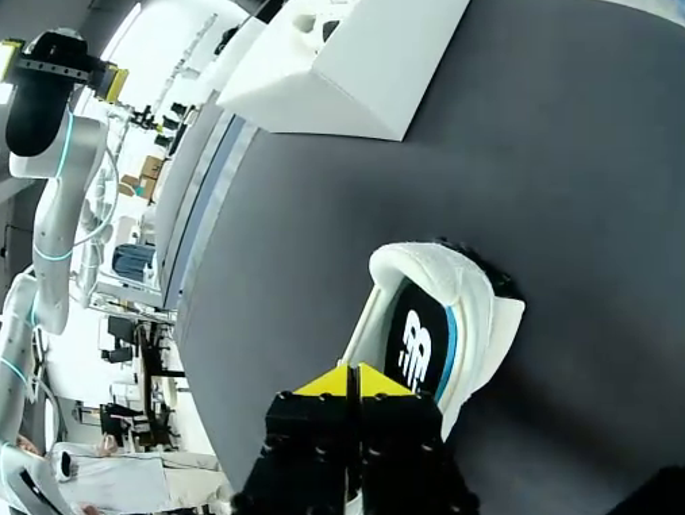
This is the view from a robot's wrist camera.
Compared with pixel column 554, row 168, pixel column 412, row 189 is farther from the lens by 9.9 centimetres.
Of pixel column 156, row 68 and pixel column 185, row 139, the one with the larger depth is pixel column 156, row 68.
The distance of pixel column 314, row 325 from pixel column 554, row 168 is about 30.3 centimetres.
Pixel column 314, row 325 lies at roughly 33.4 centimetres from the camera.
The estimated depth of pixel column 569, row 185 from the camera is 16.7 centimetres.
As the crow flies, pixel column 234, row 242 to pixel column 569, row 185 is 56.1 centimetres.
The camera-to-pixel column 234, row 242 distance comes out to 55.7 centimetres.
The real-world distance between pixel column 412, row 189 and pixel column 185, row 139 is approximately 207.9 centimetres.
